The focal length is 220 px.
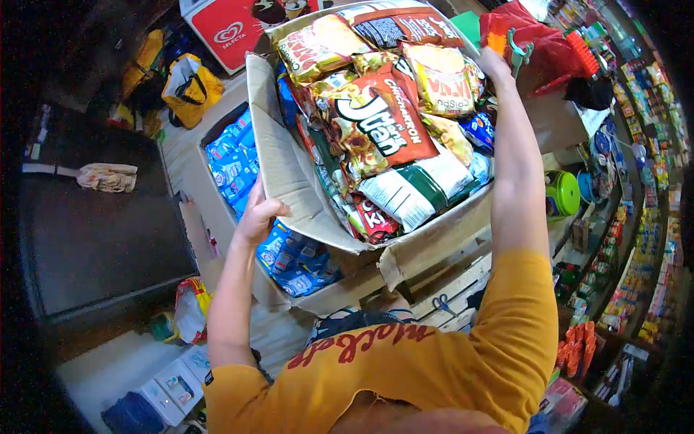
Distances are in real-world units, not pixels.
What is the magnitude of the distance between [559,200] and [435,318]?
1082mm

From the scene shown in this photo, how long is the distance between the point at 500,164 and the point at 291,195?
32.6 centimetres

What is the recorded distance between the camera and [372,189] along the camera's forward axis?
30.3 cm

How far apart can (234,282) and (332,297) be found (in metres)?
0.349

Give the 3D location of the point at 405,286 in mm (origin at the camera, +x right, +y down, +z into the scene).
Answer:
(239, 367, 1086)

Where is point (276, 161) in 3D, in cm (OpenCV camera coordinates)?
(-12.9, -8.4, 32.3)

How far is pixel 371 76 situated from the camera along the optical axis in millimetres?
252

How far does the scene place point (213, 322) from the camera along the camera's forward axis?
0.889ft

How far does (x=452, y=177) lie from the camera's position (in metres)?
0.299

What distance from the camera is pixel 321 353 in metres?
0.264

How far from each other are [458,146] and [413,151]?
88 millimetres

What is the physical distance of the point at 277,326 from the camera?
1.158m

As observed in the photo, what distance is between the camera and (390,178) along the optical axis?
0.291 metres

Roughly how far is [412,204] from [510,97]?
0.239m

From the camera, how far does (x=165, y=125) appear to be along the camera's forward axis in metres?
1.159

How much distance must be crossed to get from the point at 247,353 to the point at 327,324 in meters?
0.357

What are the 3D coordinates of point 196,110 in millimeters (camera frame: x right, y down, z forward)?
(-1062, -686, 1031)

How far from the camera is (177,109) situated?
1.029 meters
